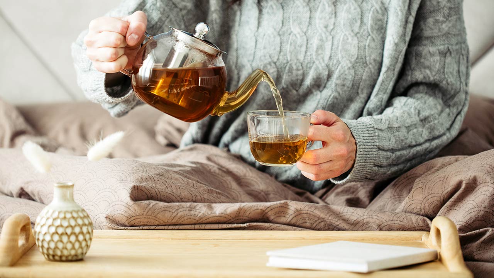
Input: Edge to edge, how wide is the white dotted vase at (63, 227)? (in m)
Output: Around 0.071 m
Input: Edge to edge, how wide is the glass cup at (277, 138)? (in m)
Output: Around 0.091 m
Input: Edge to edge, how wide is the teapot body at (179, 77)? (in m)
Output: Around 0.134 m
